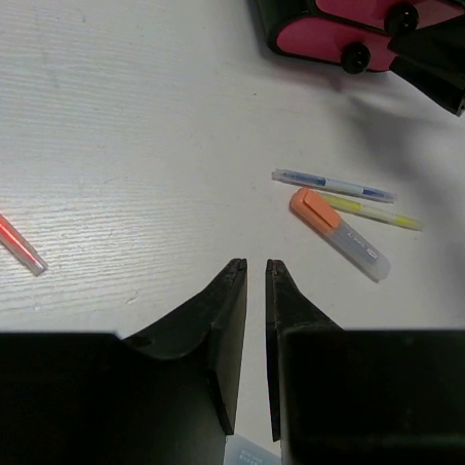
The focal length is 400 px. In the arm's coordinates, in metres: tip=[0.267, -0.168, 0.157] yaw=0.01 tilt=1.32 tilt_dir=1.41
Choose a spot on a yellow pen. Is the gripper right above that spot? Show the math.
Yellow pen: pixel (341, 203)
Where the gripper would land: (139, 316)
Gap right in the image ~ 0.171 m
Gap up in the image ~ 0.118 m
Image right, in the arm's axes = (cos(yaw), sin(yaw)) = (cos(0.01), sin(0.01)) = (1.000, 0.010)
Image up, in the arm's axes = (-sin(yaw), cos(yaw)) = (-0.010, 1.000)
Move = gap right * image right + gap up * image up = 0.171 * (1.000, 0.010) + 0.118 * (-0.010, 1.000) = (0.170, 0.120) m
Target = tip + move = (0.267, -0.168) + (0.170, 0.120) = (0.437, -0.048) m
Length of the move = sqrt(0.170**2 + 0.120**2) = 0.208 m
Lined up (within 0.02 m)? 0.208 >= 0.02, so no
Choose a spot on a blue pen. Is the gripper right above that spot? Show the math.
Blue pen: pixel (281, 175)
Where the gripper would land: (139, 316)
Gap right in the image ~ 0.105 m
Gap up in the image ~ 0.131 m
Image right, in the arm's axes = (cos(yaw), sin(yaw)) = (cos(0.01), sin(0.01)) = (1.000, 0.010)
Image up, in the arm's axes = (-sin(yaw), cos(yaw)) = (-0.010, 1.000)
Move = gap right * image right + gap up * image up = 0.105 * (1.000, 0.010) + 0.131 * (-0.010, 1.000) = (0.104, 0.132) m
Target = tip + move = (0.267, -0.168) + (0.104, 0.132) = (0.371, -0.036) m
Length of the move = sqrt(0.104**2 + 0.132**2) = 0.168 m
Lined up (within 0.02 m)? 0.168 >= 0.02, so no
